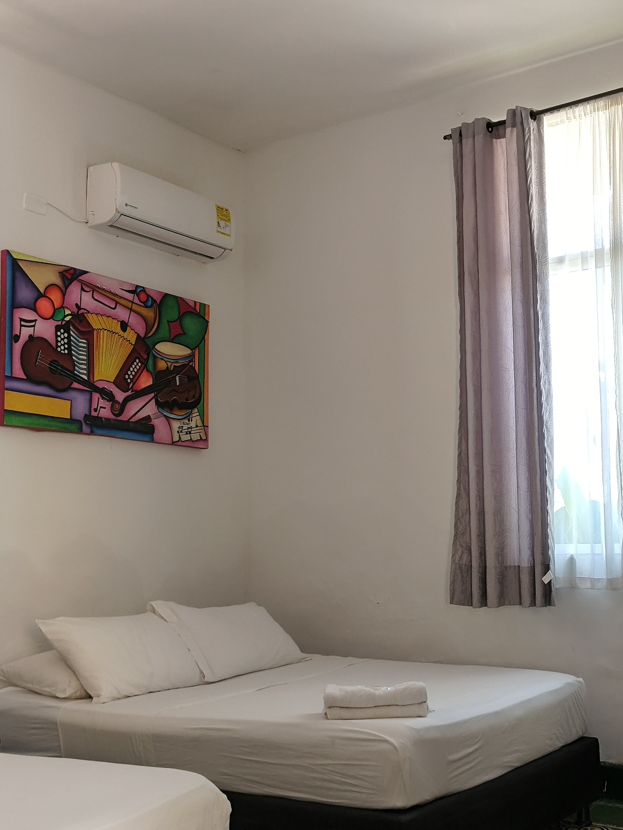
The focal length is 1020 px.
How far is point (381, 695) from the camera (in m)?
3.262
